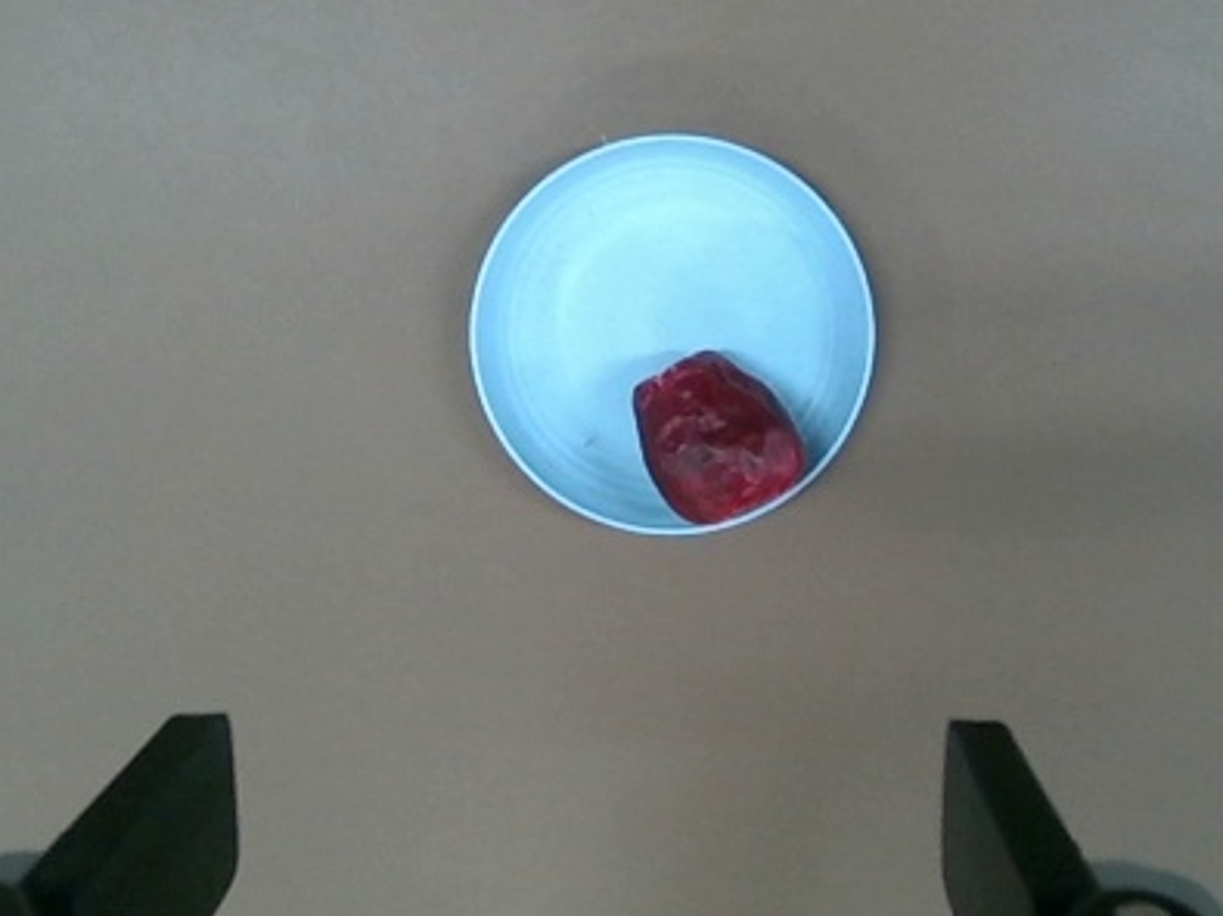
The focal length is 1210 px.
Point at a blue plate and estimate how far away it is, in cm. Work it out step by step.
Pixel: (665, 246)
Edges: (470, 333), (873, 333)
Apparent size = 873 - 470 = 403 px
Physical size ~ 19.9 cm
Distance from the camera = focal length * physical size / apparent size = 1210 * 19.9 / 403 = 59.7 cm
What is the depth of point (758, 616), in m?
0.637
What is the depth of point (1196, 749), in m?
0.648
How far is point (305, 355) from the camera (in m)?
0.616
